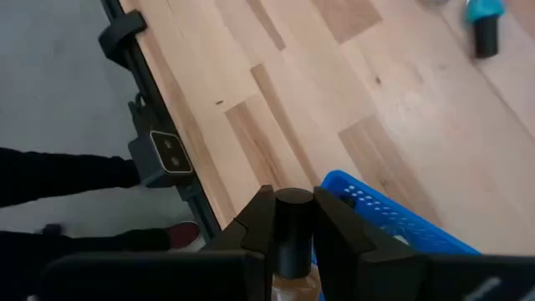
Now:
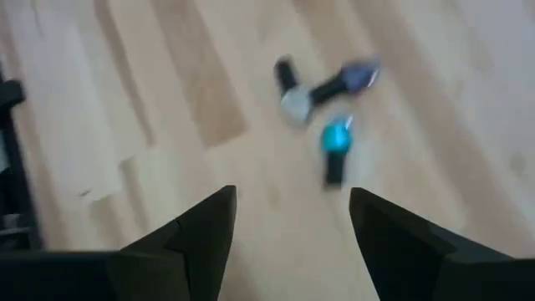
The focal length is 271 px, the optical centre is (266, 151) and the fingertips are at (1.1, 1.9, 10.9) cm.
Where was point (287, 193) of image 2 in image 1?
[430, 70]
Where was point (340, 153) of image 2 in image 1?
[492, 17]
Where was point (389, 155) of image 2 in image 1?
out of view
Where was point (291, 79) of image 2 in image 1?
out of view
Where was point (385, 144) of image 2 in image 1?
out of view
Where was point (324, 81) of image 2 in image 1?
out of view
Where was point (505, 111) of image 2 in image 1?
out of view
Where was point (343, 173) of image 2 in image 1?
[498, 37]
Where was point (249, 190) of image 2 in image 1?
[388, 73]
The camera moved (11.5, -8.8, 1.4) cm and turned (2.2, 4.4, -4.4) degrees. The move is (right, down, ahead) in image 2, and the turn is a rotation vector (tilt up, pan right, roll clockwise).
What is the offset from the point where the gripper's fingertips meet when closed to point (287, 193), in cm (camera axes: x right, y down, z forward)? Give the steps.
In image 1: (430, 70)
Lens distortion: small
Corrected for the turn = (430, 70) rotated by (-2.2, -4.4, 4.4) degrees = (406, 96)
Parallax in x = 406 - 287 = 119 px
Pixels from centre = 406 - 266 = 140 px
Depth = (focal length * move right - pixels from centre * move ahead) / parallax = (271 * 11.5 - 140 * 1.4) / 119 = (3116.5 - 196) / 119 = 2920.5 / 119 = 24.5 cm
Right of the camera = (x - centre x) * depth / focal length = (287 - 266) * 24.5 / 271 = 1.9 cm
Down from the camera = (y - centre y) * depth / focal length = (193 - 151) * 24.5 / 271 = 3.8 cm
Offset = (right, down, depth) - fingertips = (1.9, 3.8, 24.5) - (1.1, 1.9, 10.9) = (0.8, 1.9, 13.6) cm
Between the fingers? no
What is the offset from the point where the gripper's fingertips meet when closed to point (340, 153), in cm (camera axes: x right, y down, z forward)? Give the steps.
In image 1: (492, 17)
Lens distortion: small
Corrected for the turn = (492, 17) rotated by (-2.2, -4.4, 4.4) degrees = (464, 53)
Parallax in x = 464 - 340 = 124 px
Pixels from centre = 464 - 266 = 198 px
Depth = (focal length * move right - pixels from centre * move ahead) / parallax = (271 * 11.5 - 198 * 1.4) / 124 = (3116.5 - 277.2) / 124 = 2839.3 / 124 = 22.9 cm
Right of the camera = (x - centre x) * depth / focal length = (340 - 266) * 22.9 / 271 = 6.3 cm
Down from the camera = (y - centre y) * depth / focal length = (153 - 151) * 22.9 / 271 = 0.2 cm
Offset = (right, down, depth) - fingertips = (6.3, 0.2, 22.9) - (1.1, 1.9, 10.9) = (5.2, -1.7, 12.0) cm
Between the fingers? no
